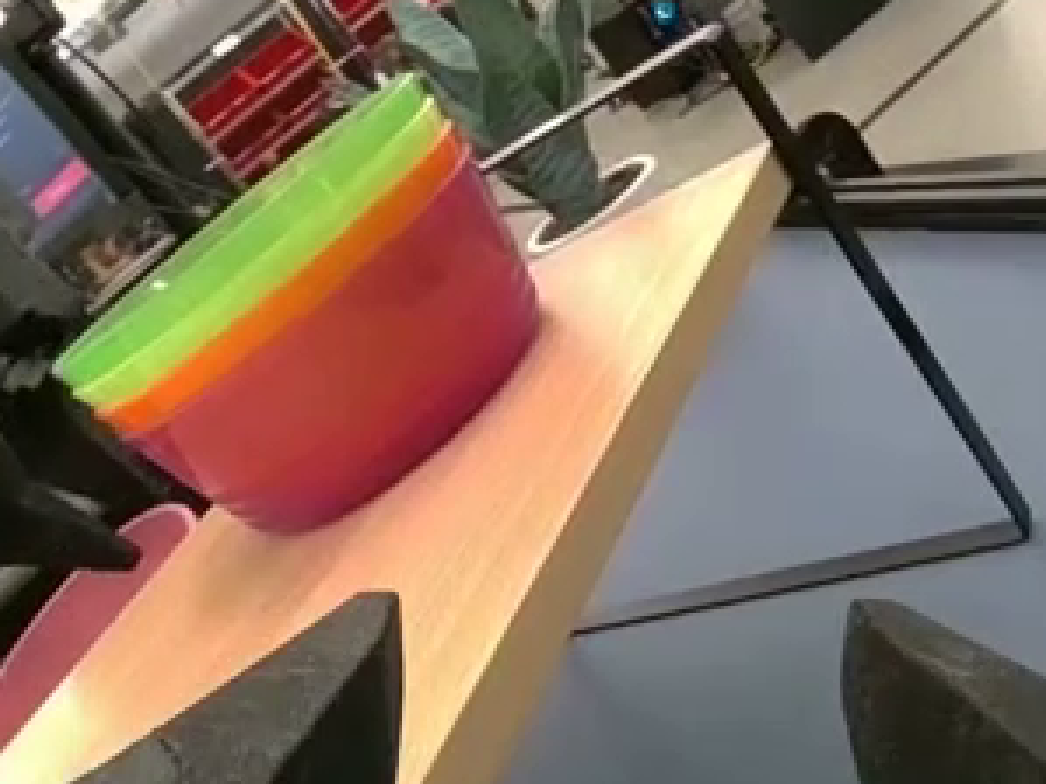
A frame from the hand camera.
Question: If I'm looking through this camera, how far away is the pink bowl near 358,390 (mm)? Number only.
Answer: 254

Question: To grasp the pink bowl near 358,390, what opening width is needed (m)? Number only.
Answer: 0.043

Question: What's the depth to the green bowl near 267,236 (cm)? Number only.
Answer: 24.6

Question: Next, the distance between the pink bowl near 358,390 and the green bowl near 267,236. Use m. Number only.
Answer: 0.039

